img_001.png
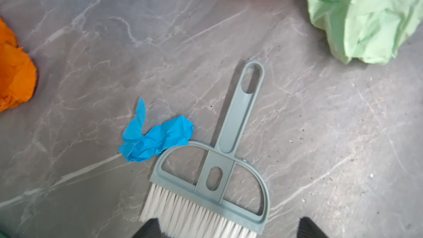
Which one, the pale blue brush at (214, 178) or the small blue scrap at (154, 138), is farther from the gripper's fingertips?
small blue scrap

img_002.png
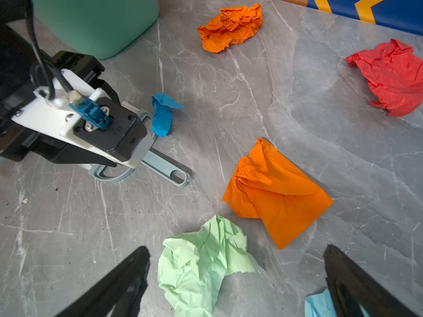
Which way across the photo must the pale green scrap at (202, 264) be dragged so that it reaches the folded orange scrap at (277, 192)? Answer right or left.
right

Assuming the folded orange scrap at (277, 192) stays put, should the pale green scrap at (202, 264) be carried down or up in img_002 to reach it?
up

